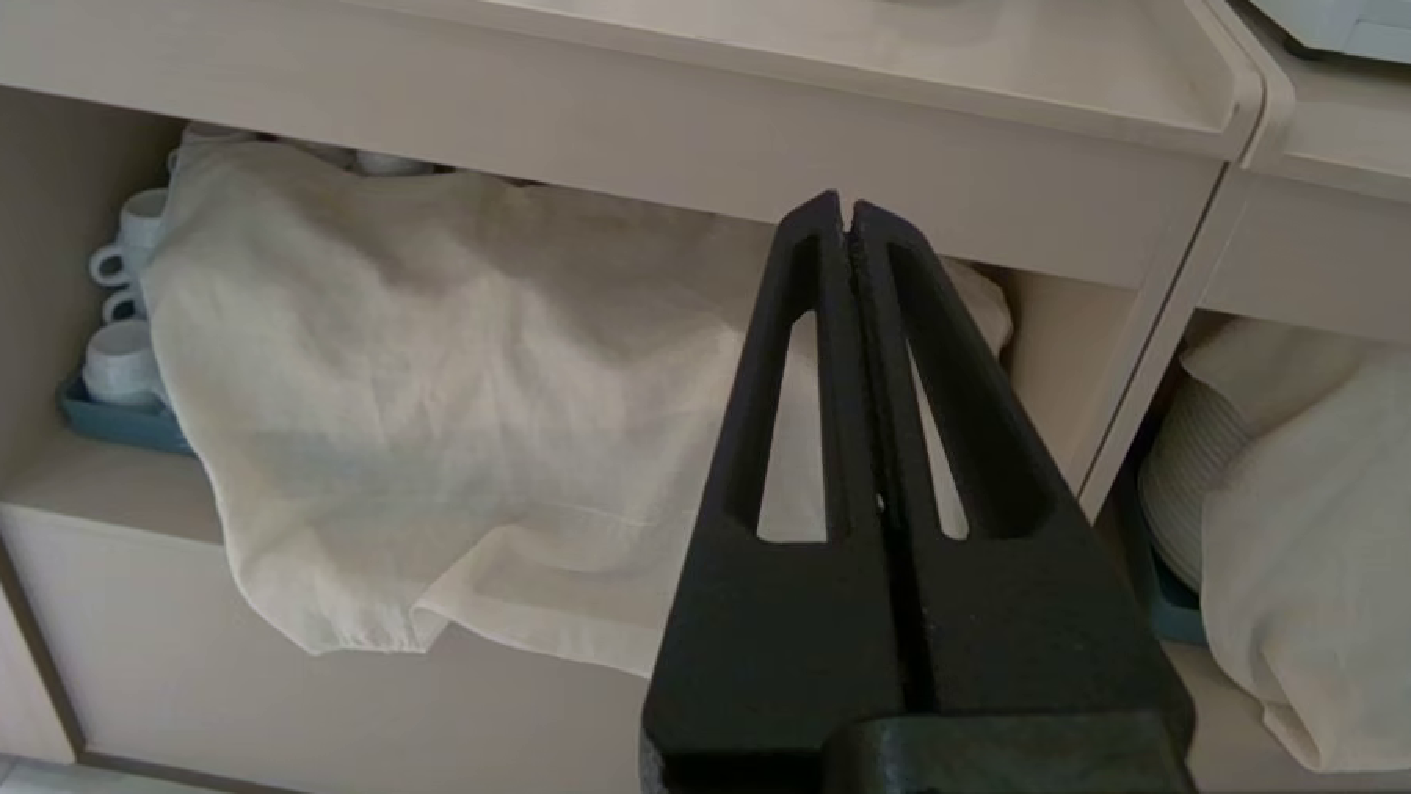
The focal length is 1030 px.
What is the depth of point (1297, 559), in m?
0.78
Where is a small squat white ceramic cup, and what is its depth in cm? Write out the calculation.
Position in the image: (119, 360)
Edge pixels: (109, 325), (130, 407)
Size in the image = √((130 - 109)² + (407 - 325)²) = 85 px
True size ≈ 7.3 cm
Depth = focal length · true size / size in the image = 1030 · 7.3 / 85 = 88.5 cm
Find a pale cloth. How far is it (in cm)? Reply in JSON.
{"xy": [447, 339], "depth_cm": 81.3}
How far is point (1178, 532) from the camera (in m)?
0.88
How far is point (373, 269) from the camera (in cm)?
84.0
